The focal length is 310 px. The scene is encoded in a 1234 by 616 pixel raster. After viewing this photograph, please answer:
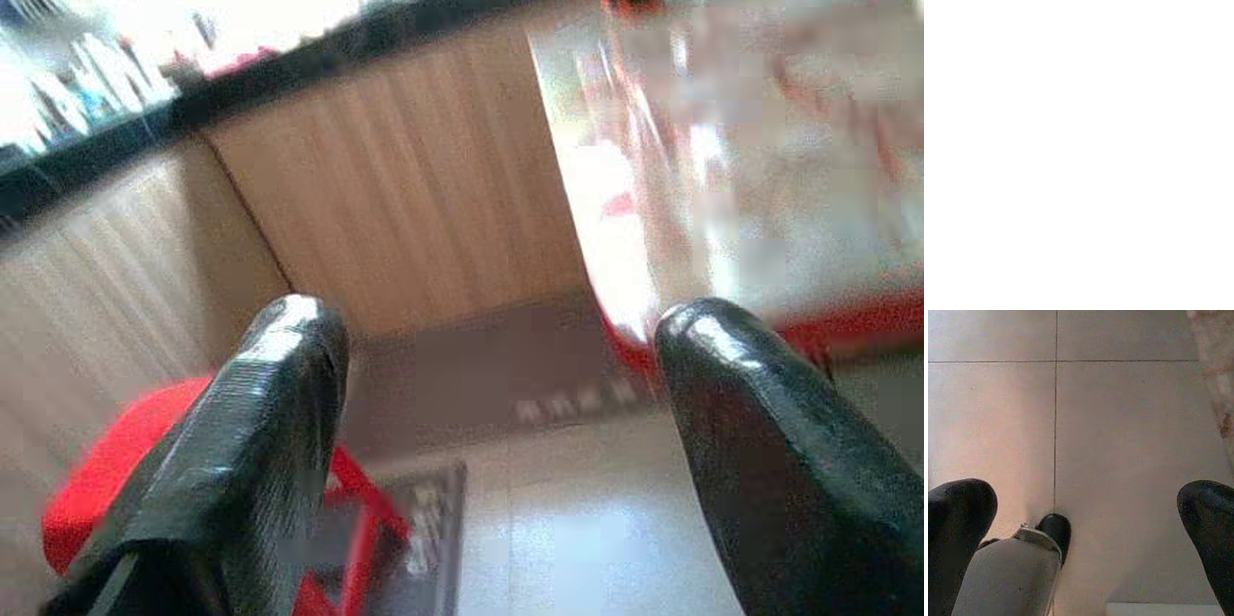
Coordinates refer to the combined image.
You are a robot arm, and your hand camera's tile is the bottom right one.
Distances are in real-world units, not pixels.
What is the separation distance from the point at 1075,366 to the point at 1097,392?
66 millimetres

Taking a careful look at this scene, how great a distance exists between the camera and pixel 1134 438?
613mm

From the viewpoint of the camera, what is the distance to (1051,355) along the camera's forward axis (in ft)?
1.983

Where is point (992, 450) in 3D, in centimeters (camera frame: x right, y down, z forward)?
(-17.6, -2.5, 61.0)

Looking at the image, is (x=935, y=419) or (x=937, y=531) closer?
(x=937, y=531)

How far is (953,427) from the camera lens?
608mm

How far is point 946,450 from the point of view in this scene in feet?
2.001

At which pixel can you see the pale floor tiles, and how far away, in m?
[1127,426], 0.612 m

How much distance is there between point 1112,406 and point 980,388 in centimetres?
26.5

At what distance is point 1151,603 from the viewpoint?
621 mm

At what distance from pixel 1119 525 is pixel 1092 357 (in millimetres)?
333

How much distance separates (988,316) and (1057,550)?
48.6 cm

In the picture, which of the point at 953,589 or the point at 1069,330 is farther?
the point at 1069,330

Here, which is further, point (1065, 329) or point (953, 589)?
point (1065, 329)

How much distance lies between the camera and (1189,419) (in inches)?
24.42

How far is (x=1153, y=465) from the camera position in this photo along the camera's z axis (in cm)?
61.6

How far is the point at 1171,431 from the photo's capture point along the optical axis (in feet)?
2.029

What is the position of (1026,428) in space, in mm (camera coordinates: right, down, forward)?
(-108, -68, 609)
